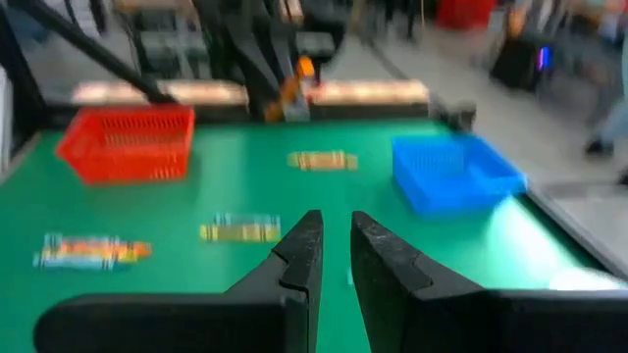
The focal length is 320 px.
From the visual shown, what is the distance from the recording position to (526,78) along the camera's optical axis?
3.022 meters

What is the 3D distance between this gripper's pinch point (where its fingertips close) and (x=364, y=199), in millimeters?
341

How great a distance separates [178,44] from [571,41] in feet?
12.211

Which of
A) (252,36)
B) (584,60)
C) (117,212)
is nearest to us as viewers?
(252,36)

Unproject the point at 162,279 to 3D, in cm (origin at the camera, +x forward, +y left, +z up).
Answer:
(32.0, 15.0, -10.7)

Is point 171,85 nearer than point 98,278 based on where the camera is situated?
No

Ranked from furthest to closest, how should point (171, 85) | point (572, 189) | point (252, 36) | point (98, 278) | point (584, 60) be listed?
point (584, 60), point (572, 189), point (171, 85), point (98, 278), point (252, 36)

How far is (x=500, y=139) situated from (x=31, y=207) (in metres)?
2.698

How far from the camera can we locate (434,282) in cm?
6.2

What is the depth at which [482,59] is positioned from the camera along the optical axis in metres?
3.971

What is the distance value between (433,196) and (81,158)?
434 millimetres

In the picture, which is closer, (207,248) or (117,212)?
(207,248)

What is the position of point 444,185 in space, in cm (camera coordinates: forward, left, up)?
(48.6, -20.3, -1.9)

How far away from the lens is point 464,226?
0.417 m

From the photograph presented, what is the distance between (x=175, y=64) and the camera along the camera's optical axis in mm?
265

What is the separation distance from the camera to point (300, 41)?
297mm

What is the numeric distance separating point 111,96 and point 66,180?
10.16 inches

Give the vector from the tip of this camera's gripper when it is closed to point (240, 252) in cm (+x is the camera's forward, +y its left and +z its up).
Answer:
(24.6, 8.9, -6.9)

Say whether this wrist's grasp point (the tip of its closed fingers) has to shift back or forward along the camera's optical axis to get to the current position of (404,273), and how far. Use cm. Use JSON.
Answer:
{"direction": "back", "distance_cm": 4.3}

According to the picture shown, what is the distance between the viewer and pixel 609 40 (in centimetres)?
268.5

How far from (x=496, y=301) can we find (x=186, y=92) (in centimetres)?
69.7

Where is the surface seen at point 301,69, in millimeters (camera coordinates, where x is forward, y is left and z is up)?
(202, 6, 66)

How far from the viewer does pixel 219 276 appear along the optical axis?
330 millimetres

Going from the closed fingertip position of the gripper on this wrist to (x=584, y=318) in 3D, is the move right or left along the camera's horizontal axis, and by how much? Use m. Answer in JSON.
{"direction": "right", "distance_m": 0.020}

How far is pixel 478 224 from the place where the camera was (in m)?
0.423

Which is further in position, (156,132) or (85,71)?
(85,71)

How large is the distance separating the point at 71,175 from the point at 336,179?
367mm
